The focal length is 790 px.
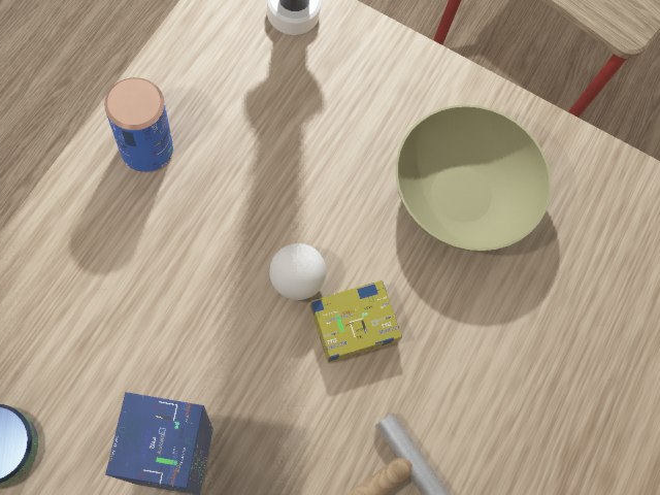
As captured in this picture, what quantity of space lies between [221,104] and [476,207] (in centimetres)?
35.5

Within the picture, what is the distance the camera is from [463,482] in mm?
905

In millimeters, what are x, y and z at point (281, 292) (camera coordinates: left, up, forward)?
(56, -52, 917)

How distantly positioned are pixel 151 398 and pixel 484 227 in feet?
1.602

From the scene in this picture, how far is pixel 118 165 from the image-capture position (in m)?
0.988

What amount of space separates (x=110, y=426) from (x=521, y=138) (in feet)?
1.973

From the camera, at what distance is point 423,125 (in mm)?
989

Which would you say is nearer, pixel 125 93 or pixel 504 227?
pixel 125 93

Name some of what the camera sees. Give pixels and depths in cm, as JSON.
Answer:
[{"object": "ball", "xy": [297, 271], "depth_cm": 89.8}, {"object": "box", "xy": [161, 443], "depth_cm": 69.4}]

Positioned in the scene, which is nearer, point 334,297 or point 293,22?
point 334,297

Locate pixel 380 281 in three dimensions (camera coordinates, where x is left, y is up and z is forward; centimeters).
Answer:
(-5.9, -4.0, 94.1)

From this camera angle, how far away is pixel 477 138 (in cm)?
102.4

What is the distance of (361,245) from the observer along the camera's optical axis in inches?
38.79

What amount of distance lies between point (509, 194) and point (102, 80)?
1292 millimetres

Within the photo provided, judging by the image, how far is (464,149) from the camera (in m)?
1.030

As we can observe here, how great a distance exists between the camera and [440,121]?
100.2 centimetres

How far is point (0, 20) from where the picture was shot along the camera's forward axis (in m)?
1.999
